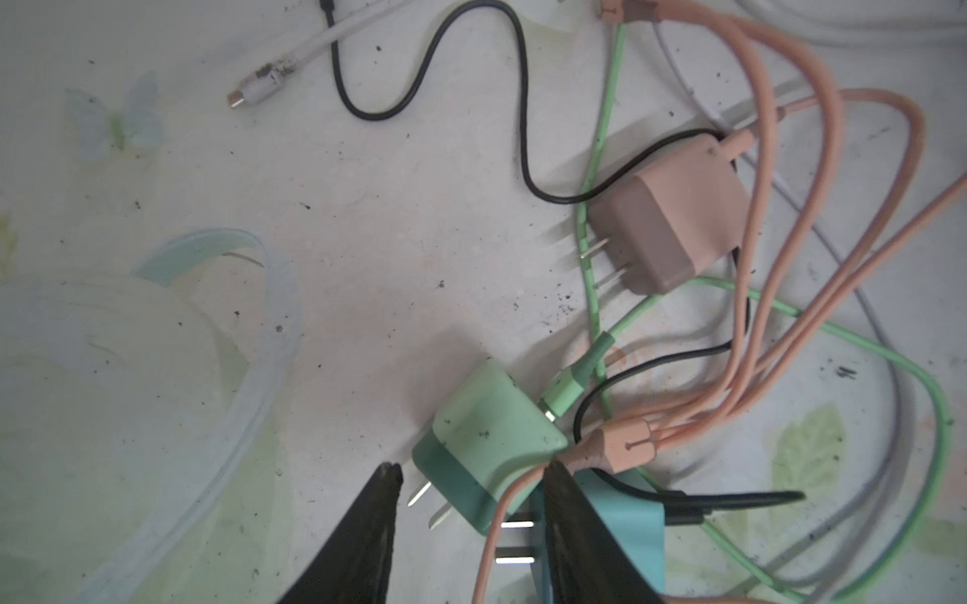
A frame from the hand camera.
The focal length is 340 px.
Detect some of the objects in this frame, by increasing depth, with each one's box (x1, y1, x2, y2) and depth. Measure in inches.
- green charger: [412, 358, 569, 535]; 4.8 in
- pink charger: [589, 134, 750, 295]; 4.8 in
- blue charger: [529, 471, 665, 604]; 4.8 in
- white cable: [228, 0, 413, 108]; 5.7 in
- green cable: [576, 24, 627, 413]; 5.7 in
- pink cable: [656, 18, 845, 447]; 5.7 in
- white cable: [58, 229, 302, 604]; 5.8 in

